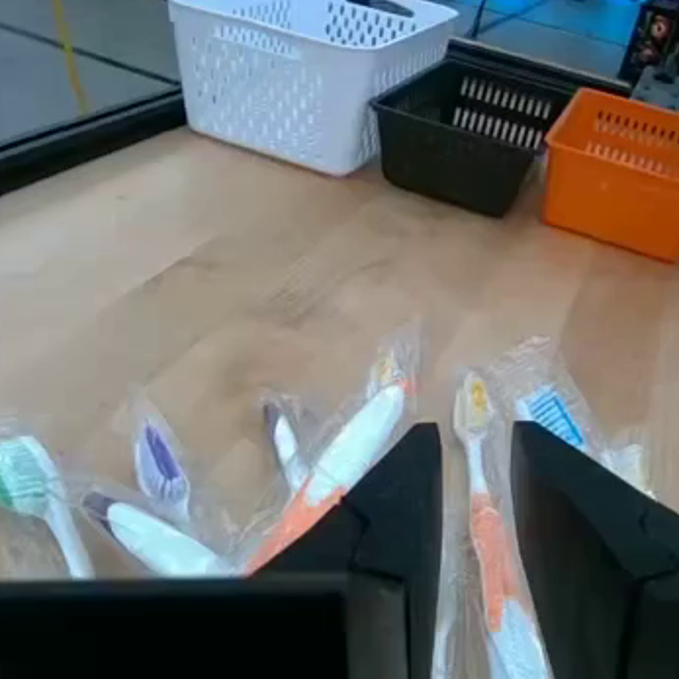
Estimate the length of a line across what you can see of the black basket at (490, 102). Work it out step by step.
Real size ≈ 9.9 cm
Edges: (379, 120), (536, 151)
Apparent size = sqrt((536 - 379)^2 + (151 - 120)^2) = 160 px
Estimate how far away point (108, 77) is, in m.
2.903
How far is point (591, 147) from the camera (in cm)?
50.3
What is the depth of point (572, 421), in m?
0.265
